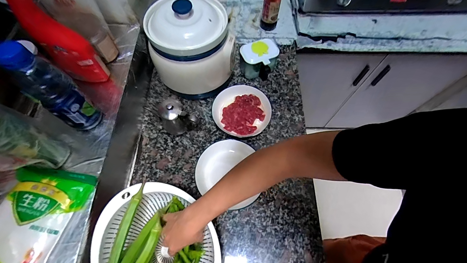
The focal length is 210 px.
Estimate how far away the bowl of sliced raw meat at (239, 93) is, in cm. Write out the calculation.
Endpoints: (211, 110), (271, 110)
True size ≈ 18.0 cm
Size in pixels = 271 - 211 = 60 px
Depth = focal length · true size / size in pixels = 210 · 18.0 / 60 = 63.0 cm
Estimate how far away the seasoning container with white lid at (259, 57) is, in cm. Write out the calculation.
Endpoints: (263, 38), (263, 80)
True size ≈ 13.4 cm
Size in pixels = 80 - 38 = 42 px
Depth = focal length · true size / size in pixels = 210 · 13.4 / 42 = 67.0 cm
